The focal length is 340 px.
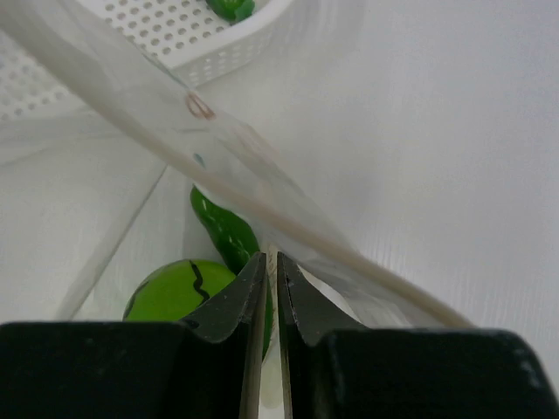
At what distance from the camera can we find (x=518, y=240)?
27.9 cm

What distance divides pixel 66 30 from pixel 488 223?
0.354 meters

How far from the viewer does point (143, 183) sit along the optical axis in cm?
27.9

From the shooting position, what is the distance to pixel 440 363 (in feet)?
0.105

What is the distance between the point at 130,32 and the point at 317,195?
20.7cm

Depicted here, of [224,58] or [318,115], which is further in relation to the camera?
[318,115]

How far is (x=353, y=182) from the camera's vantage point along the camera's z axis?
0.281 m

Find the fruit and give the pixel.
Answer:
[170, 292]

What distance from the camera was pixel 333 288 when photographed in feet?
0.873

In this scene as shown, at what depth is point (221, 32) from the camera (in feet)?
0.658

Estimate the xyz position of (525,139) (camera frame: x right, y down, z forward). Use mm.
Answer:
(207, -62, 285)

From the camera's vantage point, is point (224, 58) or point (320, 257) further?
point (320, 257)

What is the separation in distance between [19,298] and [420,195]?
1.099 ft

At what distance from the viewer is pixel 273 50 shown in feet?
0.945

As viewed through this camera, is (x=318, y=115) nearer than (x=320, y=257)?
No

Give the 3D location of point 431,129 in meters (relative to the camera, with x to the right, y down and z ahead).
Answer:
(0.128, -0.069, 0.285)

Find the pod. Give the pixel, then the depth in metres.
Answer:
(223, 227), 0.257 metres

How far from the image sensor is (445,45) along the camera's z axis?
0.290m

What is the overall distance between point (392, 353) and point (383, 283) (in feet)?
0.837
